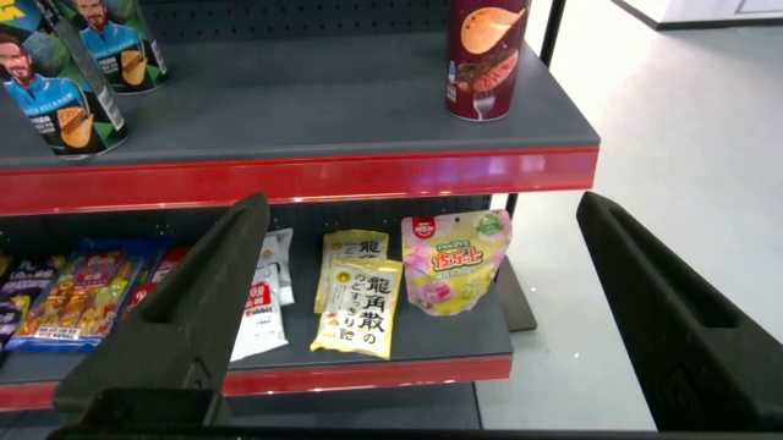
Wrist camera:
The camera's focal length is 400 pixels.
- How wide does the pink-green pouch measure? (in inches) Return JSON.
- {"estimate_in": 7.0}
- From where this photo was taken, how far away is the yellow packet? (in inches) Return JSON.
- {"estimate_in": 28.8}
